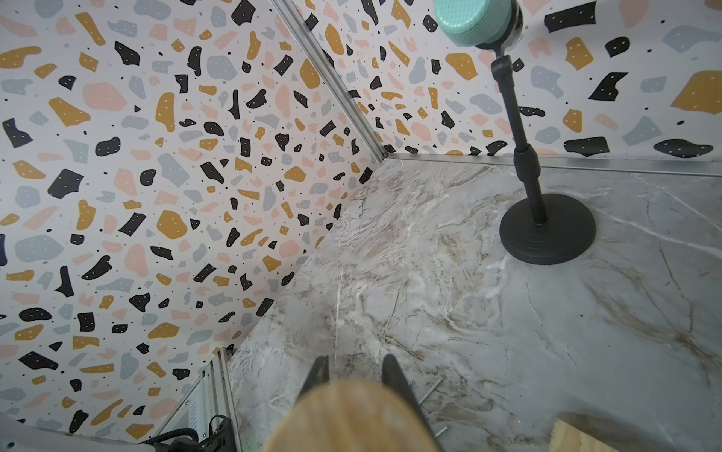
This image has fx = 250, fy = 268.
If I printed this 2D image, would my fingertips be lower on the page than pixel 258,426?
Nope
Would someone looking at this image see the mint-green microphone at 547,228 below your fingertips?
Nope
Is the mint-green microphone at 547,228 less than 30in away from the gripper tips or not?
Yep
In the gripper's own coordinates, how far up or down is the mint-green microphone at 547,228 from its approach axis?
3.1in down
